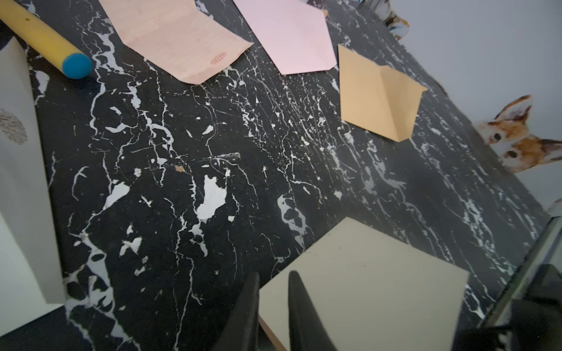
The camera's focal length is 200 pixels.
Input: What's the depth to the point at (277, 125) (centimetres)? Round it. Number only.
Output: 25
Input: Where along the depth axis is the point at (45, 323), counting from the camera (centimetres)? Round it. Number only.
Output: 12
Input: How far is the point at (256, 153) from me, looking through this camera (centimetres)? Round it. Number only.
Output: 22
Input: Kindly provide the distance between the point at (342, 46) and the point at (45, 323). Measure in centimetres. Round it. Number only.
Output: 54
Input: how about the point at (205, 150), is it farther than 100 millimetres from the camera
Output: yes
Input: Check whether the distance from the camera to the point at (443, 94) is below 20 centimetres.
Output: no
